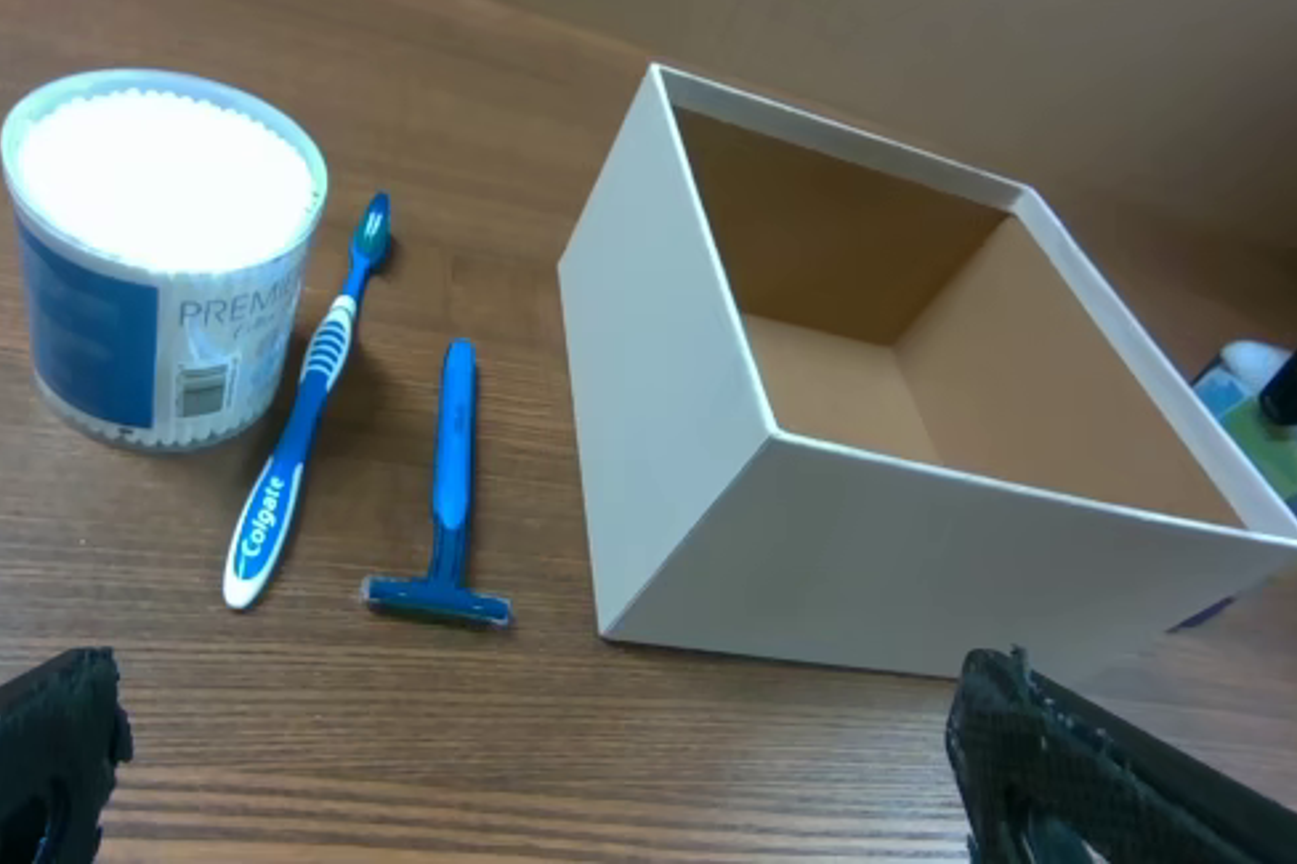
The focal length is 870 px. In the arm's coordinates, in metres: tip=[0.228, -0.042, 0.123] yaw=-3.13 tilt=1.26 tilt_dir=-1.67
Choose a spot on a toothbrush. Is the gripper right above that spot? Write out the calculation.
Toothbrush: pixel (269, 506)
Where the gripper would land: below the picture
Offset right in the picture ≈ -0.037 m
Offset up in the picture ≈ 0.106 m
Picture right, in the arm's axes = (cos(yaw), sin(yaw)) = (cos(-3.13), sin(-3.13)) = (-1.000, -0.012)
Picture up, in the arm's axes = (-sin(yaw), cos(yaw)) = (0.012, -1.000)
Move = offset right × picture right + offset up × picture up = -0.037 × (-1.000, -0.012) + 0.106 × (0.012, -1.000) = (0.038, -0.106) m
New position = tip + move = (0.228, -0.042) + (0.038, -0.106) = (0.266, -0.148) m
Distance to move = √(0.038² + (-0.106)²) = 0.113 m
Lined up (within 0.02 m)? 0.113 ≥ 0.02, so no
